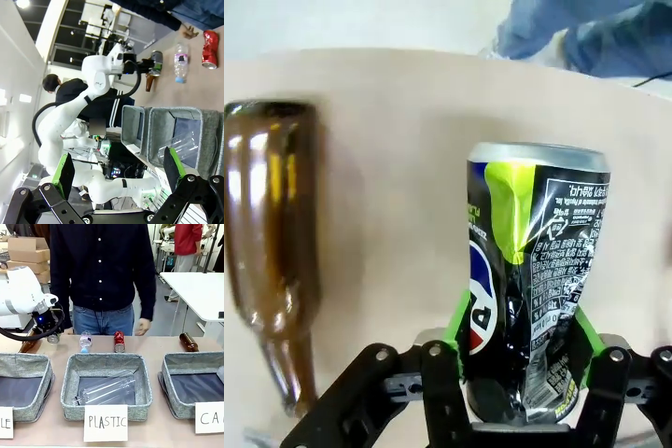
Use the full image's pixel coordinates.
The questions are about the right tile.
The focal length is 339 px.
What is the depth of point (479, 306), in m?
0.12
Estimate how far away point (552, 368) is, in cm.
12.1
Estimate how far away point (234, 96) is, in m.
0.15
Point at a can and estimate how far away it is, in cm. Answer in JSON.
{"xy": [537, 271], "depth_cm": 10.4}
